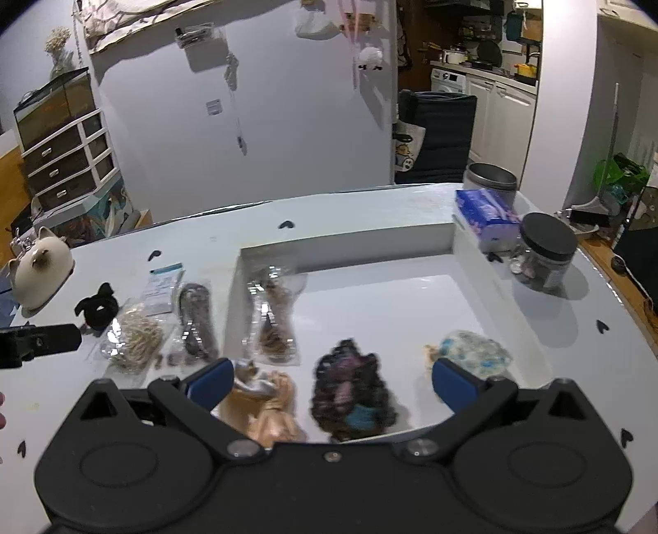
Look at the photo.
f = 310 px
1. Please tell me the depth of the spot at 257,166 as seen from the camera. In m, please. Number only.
1.118
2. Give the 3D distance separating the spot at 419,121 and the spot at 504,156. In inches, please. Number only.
46.2
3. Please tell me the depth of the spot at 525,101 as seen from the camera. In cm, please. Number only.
139.9
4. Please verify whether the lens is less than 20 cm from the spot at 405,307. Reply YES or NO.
NO.
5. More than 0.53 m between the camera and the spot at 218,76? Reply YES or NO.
YES.
